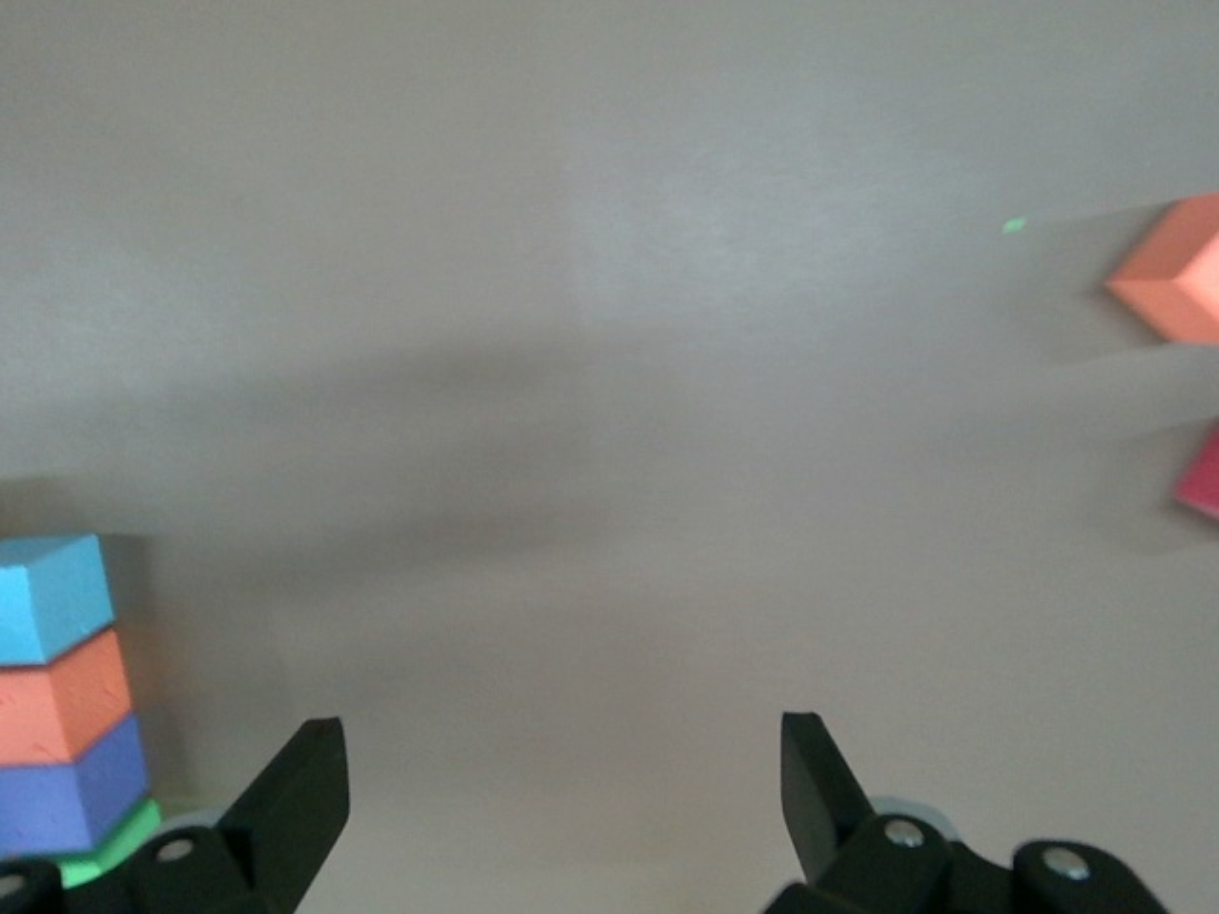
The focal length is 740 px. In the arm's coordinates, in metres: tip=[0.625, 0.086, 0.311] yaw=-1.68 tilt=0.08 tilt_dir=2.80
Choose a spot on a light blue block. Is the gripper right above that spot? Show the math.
Light blue block: at (52, 576)
Going straight down, the gripper lands at: (600, 460)
Error right in the picture ~ -0.326 m
Error up in the picture ~ -0.056 m
Picture right, in the arm's axes = (cos(yaw), sin(yaw)) = (cos(-1.68), sin(-1.68)) = (-0.109, -0.994)
Picture up, in the arm's axes = (-sin(yaw), cos(yaw)) = (0.994, -0.109)
Move = error right * picture right + error up * picture up = -0.326 * (-0.109, -0.994) + (-0.056) * (0.994, -0.109) = (-0.020, 0.330) m
New position = tip + move = (0.625, 0.086) + (-0.020, 0.330) = (0.605, 0.416) m
Distance to move = sqrt((-0.020)**2 + 0.330**2) = 0.331 m
Lined up (within 0.02 m)? 0.331 >= 0.02, so no
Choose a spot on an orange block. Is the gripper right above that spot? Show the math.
Orange block: at (61, 705)
Going straight down, the gripper lands at: (600, 460)
Error right in the picture ~ -0.325 m
Error up in the picture ~ -0.134 m
Picture right, in the arm's axes = (cos(yaw), sin(yaw)) = (cos(-1.68), sin(-1.68)) = (-0.109, -0.994)
Picture up, in the arm's axes = (-sin(yaw), cos(yaw)) = (0.994, -0.109)
Move = error right * picture right + error up * picture up = -0.325 * (-0.109, -0.994) + (-0.134) * (0.994, -0.109) = (-0.098, 0.338) m
New position = tip + move = (0.625, 0.086) + (-0.098, 0.338) = (0.527, 0.424) m
Distance to move = sqrt((-0.098)**2 + 0.338**2) = 0.352 m
Lined up (within 0.02 m)? 0.352 >= 0.02, so no
